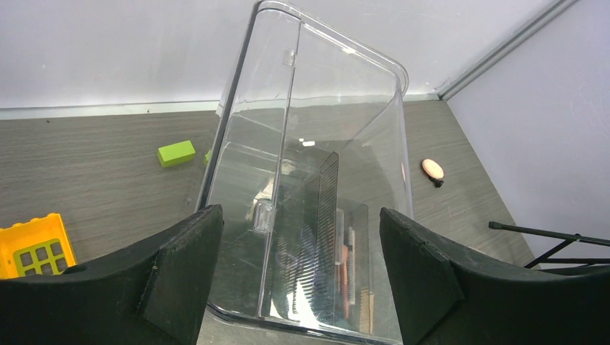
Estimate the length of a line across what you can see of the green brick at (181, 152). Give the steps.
True span ≈ 5.4 cm
Edge pixels: (158, 158), (194, 149)
Span in the image = sqrt((194 - 158)^2 + (158 - 149)^2) = 37 px
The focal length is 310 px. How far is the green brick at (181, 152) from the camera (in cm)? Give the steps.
Depth = focal length * true span / span in the image = 310 * 5.4 / 37 = 45.2 cm
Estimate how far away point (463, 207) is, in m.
0.768
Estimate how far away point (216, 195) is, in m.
0.166
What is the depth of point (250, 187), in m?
0.179
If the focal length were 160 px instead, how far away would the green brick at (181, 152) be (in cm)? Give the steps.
Depth = focal length * true span / span in the image = 160 * 5.4 / 37 = 23.4 cm
